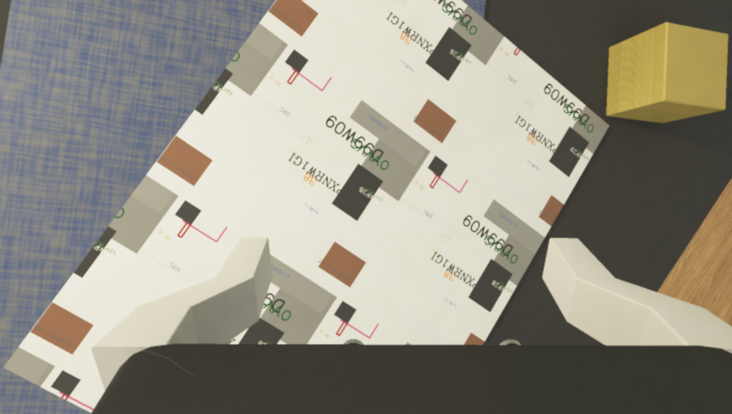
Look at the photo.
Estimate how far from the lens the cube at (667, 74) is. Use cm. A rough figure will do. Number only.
27
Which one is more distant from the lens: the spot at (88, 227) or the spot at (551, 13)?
spot at (551, 13)
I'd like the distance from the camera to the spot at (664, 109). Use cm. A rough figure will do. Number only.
29
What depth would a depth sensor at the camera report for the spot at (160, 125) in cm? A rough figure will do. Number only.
25
